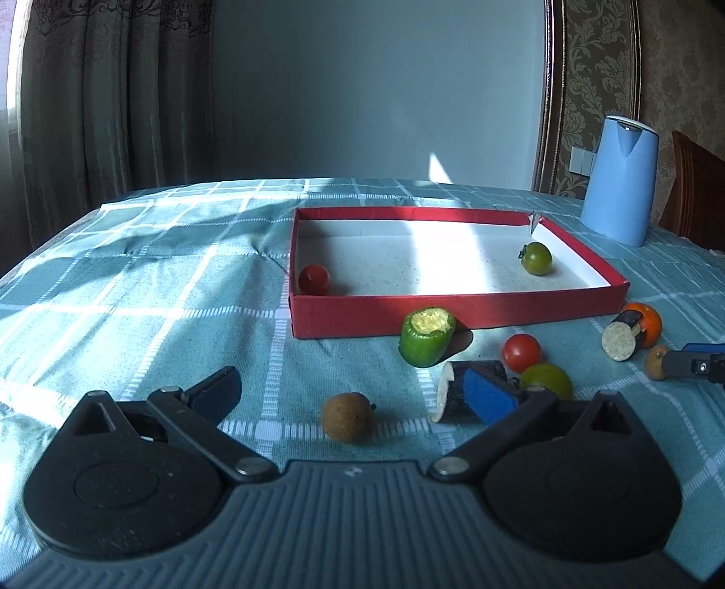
Straight-line distance, the counter at pixel (136, 281) to the small red tomato at pixel (313, 278)?
(A) 48.8cm
(B) 79.8cm
(C) 18.2cm
(D) 29.8cm
(C) 18.2cm

distance from camera to the small red tomato at pixel (313, 278)?
(A) 108.0cm
(B) 52.6cm
(C) 12.5cm
(D) 25.7cm
(D) 25.7cm

Tell me which of the counter at pixel (136, 281) and the brown round fruit at pixel (348, 417) sits nearer to the lens.
(A) the brown round fruit
(B) the counter
(A) the brown round fruit

Which of the spot at pixel (474, 260) or the spot at pixel (332, 121) is the shorter distance from the camera?
(A) the spot at pixel (474, 260)
(B) the spot at pixel (332, 121)
(A) the spot at pixel (474, 260)

Can you tell how far the spot at pixel (487, 16) is from the camera?
(A) 151.7cm
(B) 82.8cm
(C) 45.2cm
(D) 277.9cm
(B) 82.8cm

How far is the brown round fruit at pixel (348, 417) from the red box at pixel (456, 309)?
(A) 5.7cm
(B) 11.7cm
(B) 11.7cm

i need the depth for the red box at pixel (456, 309)
(A) 48.2cm
(B) 22.7cm
(B) 22.7cm

depth of the spot at pixel (115, 370)
(A) 18.0cm
(B) 37.3cm
(C) 160.8cm
(D) 77.5cm
(A) 18.0cm

